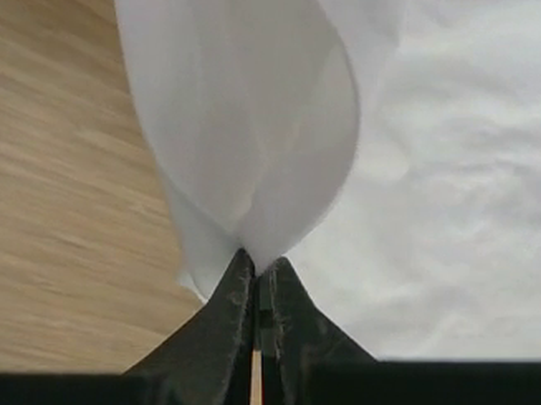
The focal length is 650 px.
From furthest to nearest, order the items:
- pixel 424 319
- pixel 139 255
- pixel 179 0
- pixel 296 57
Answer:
1. pixel 424 319
2. pixel 139 255
3. pixel 296 57
4. pixel 179 0

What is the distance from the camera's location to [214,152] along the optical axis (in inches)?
9.67

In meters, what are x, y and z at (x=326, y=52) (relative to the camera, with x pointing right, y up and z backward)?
(0.022, 0.058, -0.247)

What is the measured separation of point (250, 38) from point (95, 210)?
92mm

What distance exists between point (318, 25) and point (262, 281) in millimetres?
143

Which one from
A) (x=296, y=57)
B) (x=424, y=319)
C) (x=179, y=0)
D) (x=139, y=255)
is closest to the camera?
(x=179, y=0)

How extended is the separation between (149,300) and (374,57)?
0.142 m

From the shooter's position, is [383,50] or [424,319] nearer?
[383,50]

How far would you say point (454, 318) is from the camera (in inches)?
14.11

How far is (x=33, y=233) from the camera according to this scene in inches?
10.09

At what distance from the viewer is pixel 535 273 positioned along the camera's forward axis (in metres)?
0.364

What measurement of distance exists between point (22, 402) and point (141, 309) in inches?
10.33

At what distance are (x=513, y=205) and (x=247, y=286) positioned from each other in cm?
25.1

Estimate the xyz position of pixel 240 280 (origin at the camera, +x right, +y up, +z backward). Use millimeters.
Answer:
(-6, -15, -123)

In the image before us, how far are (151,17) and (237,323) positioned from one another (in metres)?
0.150

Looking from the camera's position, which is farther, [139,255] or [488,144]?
[488,144]

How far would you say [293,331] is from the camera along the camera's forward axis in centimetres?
9.7

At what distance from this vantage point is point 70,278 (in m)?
0.271

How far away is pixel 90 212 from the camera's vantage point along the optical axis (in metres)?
0.259

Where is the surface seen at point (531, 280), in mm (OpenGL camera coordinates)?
(147, -44, -365)

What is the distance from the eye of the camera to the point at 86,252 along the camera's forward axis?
0.878 feet

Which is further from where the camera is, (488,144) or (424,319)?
(424,319)

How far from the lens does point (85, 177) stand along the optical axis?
252mm
